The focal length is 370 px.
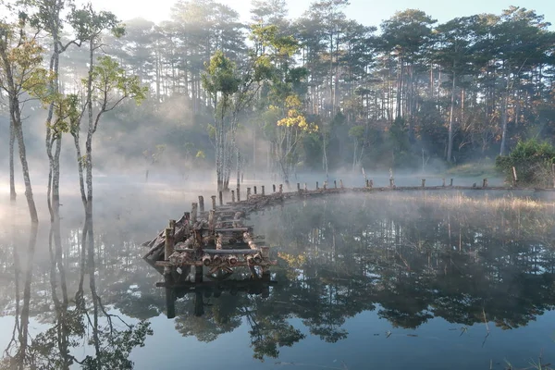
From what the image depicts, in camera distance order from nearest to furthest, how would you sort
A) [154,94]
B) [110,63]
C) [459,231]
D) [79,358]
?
[79,358]
[459,231]
[110,63]
[154,94]

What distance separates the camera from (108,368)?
7.01 metres

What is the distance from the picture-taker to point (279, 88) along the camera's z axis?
39.5m

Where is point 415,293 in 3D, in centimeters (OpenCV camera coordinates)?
(389, 306, 1054)

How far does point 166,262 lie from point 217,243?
2.14 metres

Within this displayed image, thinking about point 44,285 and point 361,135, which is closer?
point 44,285

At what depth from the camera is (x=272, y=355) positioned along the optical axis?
24.5ft

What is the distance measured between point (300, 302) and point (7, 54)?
19.6m

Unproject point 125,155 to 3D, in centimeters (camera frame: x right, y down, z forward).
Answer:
(-2602, -498, 6400)

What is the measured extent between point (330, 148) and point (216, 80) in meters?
35.0

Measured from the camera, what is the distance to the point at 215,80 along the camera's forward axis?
3306cm

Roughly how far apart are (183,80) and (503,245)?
72.0 meters

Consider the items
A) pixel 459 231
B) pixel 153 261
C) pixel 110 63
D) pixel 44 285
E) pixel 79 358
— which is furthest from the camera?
pixel 110 63

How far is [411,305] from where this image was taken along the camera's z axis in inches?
385

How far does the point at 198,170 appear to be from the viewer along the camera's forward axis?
205 feet

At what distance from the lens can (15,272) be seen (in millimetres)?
12398

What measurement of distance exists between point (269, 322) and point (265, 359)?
5.15 feet

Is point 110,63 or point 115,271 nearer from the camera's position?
point 115,271

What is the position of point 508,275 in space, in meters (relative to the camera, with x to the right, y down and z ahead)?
(7.39, 2.89, 11.98)

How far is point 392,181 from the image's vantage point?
44.1m

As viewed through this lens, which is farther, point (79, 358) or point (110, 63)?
point (110, 63)

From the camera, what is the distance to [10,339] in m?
8.01

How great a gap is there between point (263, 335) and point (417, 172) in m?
59.7
